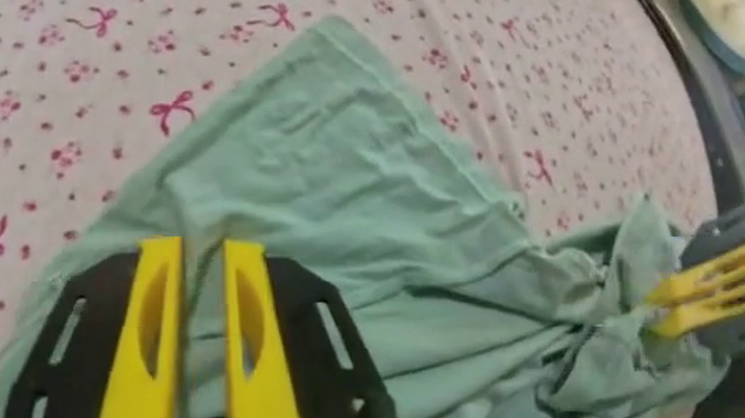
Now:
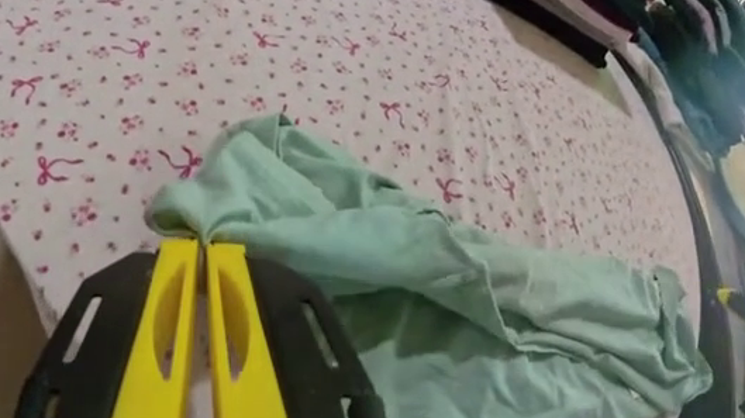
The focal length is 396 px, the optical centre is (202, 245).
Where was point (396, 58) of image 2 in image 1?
[184, 4]
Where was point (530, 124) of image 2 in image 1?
[445, 21]
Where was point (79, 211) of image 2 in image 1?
out of view
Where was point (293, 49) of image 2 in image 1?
[2, 78]
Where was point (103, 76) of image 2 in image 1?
out of view
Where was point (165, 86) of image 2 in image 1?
out of view
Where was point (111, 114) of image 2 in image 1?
out of view
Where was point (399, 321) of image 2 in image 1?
out of view
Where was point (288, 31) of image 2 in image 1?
out of view
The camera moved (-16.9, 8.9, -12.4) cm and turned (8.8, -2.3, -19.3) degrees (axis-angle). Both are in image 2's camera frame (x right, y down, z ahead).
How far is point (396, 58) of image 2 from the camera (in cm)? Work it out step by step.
In image 1: (184, 4)
Lens distortion: too large to triangulate
Depth by eye ~ 38.1 cm
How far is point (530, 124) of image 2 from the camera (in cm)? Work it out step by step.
In image 1: (445, 21)
Lens distortion: too large to triangulate
Depth by eye ~ 38.4 cm
